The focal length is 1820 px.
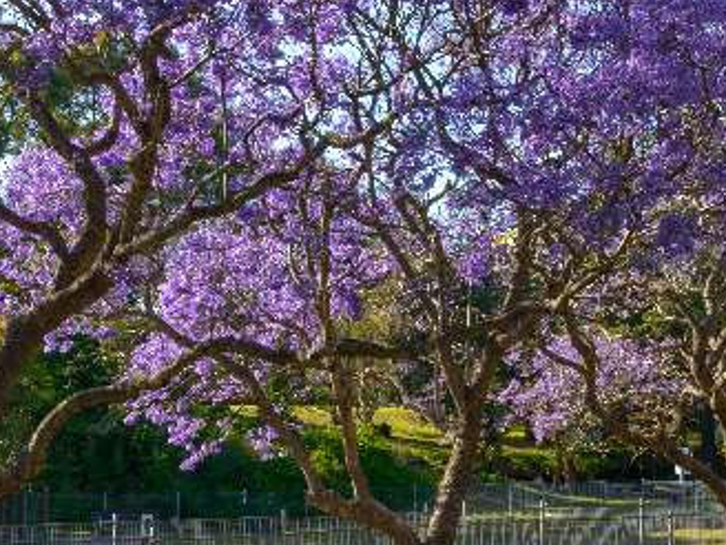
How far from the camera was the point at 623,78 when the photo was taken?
1329cm

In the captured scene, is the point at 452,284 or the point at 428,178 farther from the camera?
the point at 452,284

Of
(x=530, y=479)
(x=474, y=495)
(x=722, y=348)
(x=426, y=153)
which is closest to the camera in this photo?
(x=426, y=153)

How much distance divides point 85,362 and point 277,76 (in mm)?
23237

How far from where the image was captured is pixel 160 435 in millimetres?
37577

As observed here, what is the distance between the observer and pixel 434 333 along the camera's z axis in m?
14.7

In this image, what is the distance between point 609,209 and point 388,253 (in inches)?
159

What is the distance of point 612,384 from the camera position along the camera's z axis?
22.9 metres

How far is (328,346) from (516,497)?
2056 cm

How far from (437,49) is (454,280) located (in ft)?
10.7

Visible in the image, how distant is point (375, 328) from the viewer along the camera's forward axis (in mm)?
23919

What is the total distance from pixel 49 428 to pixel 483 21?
427 centimetres

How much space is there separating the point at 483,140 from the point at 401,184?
79cm

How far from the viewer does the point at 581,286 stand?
14.7 metres

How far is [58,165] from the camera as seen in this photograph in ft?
52.7

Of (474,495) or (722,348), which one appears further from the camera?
(474,495)

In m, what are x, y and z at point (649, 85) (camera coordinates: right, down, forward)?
(2.10, -1.38, 13.28)

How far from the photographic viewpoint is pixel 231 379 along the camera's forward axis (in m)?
17.7

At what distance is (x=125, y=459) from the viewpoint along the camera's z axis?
38.7m

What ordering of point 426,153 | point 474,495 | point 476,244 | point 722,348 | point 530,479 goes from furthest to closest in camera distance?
point 530,479
point 474,495
point 722,348
point 476,244
point 426,153

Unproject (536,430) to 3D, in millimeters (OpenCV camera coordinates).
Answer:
(2307, 2108, 24177)

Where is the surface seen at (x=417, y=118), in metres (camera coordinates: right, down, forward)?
(0.40, -1.12, 13.33)

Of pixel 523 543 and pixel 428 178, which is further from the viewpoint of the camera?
pixel 523 543
